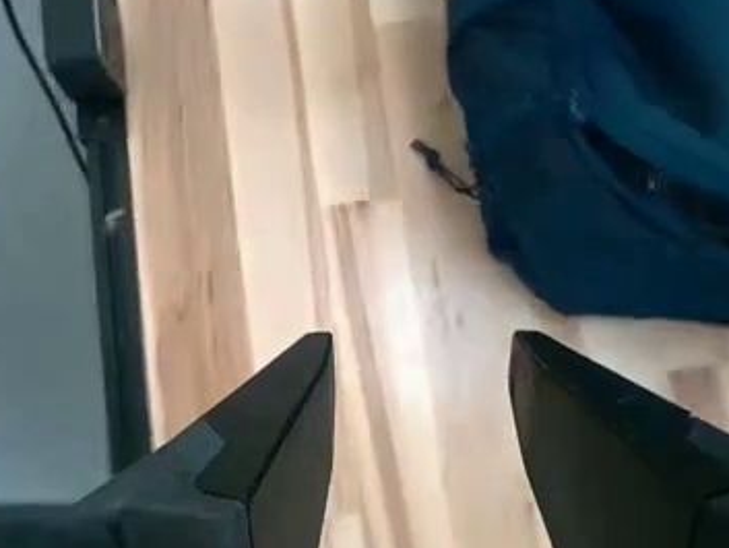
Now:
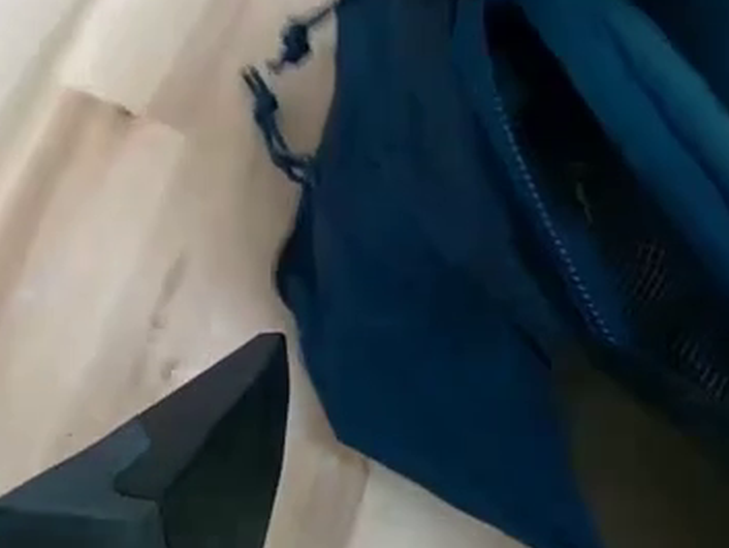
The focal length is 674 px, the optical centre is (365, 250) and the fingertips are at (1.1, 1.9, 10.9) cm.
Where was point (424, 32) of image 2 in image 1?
[557, 145]
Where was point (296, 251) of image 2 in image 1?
[496, 234]
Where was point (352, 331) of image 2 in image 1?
[550, 264]
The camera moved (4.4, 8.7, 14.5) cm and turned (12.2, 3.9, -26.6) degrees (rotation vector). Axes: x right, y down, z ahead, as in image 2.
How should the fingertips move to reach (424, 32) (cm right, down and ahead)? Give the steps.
In image 1: (557, 145)
Lens distortion: small
Corrected for the turn = (557, 145) rotated by (-12.2, -3.9, 26.6) degrees = (504, 370)
Parallax in y = 370 - 32 = 338 px
Pixels from centre = 370 - 250 = 120 px
Depth = (focal length * move down - pixels from centre * move ahead) / parallax = (674 * 8.7 - 120 * 14.5) / 338 = (5863.8 - 1740) / 338 = 4123.8 / 338 = 12.2 cm
Right of the camera = (x - centre x) * depth / focal length = (424 - 365) * 12.2 / 674 = 1.1 cm
Down from the camera = (y - centre y) * depth / focal length = (32 - 250) * 12.2 / 674 = -3.9 cm
From the fingertips = (right, down, depth) - fingertips = (1.1, -3.9, 12.2) - (1.1, 1.9, 10.9) = (0.0, -5.8, 1.3) cm
Is that point where the fingertips would close? no
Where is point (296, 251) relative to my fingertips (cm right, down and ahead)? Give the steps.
In image 1: (496, 234)
Lens distortion: small
Corrected for the turn = (496, 234) rotated by (-12.2, -3.9, 26.6) degrees = (413, 425)
Parallax in y = 425 - 251 = 174 px
Pixels from centre = 425 - 250 = 175 px
Depth = (focal length * move down - pixels from centre * move ahead) / parallax = (674 * 8.7 - 175 * 14.5) / 174 = (5863.8 - 2537.5) / 174 = 3326.3 / 174 = 19.1 cm
Right of the camera = (x - centre x) * depth / focal length = (296 - 365) * 19.1 / 674 = -2.0 cm
Down from the camera = (y - centre y) * depth / focal length = (251 - 250) * 19.1 / 674 = 0.0 cm
From the fingertips = (right, down, depth) - fingertips = (-2.0, 0.0, 19.1) - (1.1, 1.9, 10.9) = (-3.1, -1.9, 8.2) cm
Is that point where the fingertips would close? no
